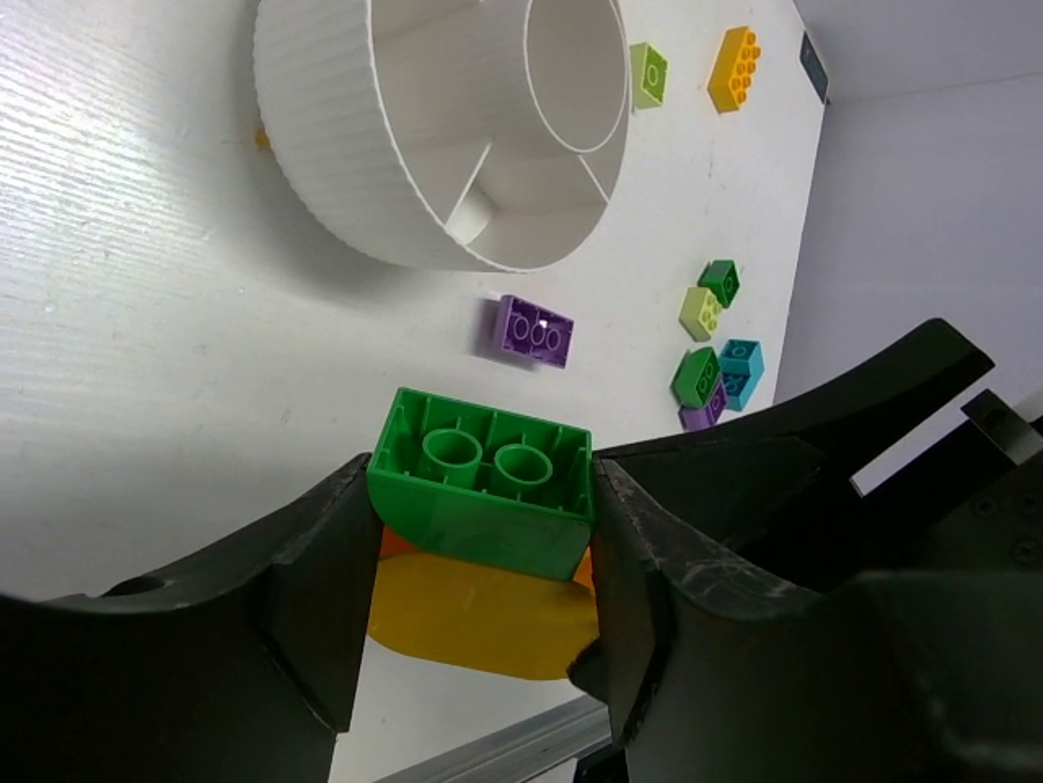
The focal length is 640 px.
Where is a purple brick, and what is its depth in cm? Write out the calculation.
Location: (533, 333)
Endpoints: (525, 356), (540, 307)
Apparent span = √((540 − 525)² + (356 − 307)²) = 51 px
True span ≈ 3.2 cm
Depth = focal length × true span / apparent span = 640 × 3.2 / 51 = 40.2 cm
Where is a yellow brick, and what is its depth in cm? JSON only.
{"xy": [740, 53], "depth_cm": 54.6}
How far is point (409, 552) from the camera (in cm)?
13.9
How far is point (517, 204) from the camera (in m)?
0.318
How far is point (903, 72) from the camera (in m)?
0.750
